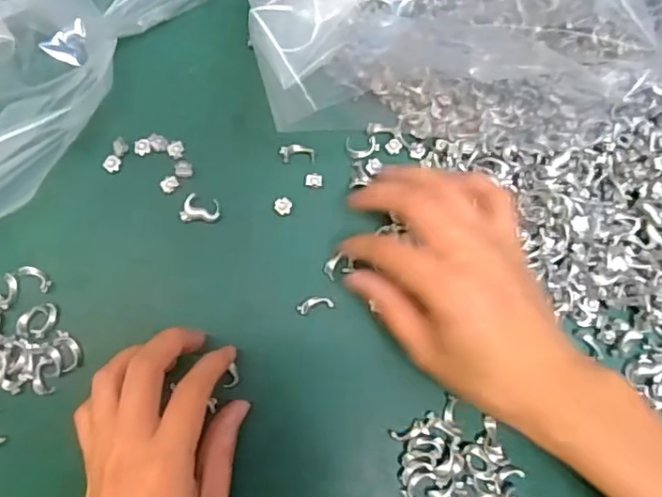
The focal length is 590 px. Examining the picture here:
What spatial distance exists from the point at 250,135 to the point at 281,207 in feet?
0.152

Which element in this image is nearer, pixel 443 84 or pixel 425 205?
pixel 425 205

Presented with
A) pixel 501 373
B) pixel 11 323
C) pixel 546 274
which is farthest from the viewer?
pixel 546 274

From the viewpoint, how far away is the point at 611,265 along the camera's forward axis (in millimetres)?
342

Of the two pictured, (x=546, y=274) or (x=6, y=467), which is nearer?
(x=6, y=467)

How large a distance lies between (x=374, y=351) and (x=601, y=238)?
14.3 centimetres

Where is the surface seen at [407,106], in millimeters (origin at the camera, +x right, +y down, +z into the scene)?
(44, -83, 349)

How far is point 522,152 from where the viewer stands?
34.3 centimetres

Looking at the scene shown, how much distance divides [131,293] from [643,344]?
288 mm

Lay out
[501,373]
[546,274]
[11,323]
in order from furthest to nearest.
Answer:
[546,274]
[11,323]
[501,373]

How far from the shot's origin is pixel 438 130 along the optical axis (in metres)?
0.349

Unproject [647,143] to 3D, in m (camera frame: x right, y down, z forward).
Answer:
(0.180, -0.060, 0.355)

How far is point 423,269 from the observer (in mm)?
274

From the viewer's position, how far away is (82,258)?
31.3cm

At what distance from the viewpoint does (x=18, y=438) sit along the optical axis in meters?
0.291

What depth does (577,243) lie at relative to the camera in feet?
1.118

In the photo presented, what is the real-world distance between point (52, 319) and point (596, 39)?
1.114 feet

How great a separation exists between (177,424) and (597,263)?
242 mm

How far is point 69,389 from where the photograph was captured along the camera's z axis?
0.298m

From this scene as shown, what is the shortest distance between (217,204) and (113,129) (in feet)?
0.240

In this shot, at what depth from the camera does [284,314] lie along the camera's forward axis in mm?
326

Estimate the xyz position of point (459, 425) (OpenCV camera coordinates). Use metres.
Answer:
(0.069, 0.095, 0.324)
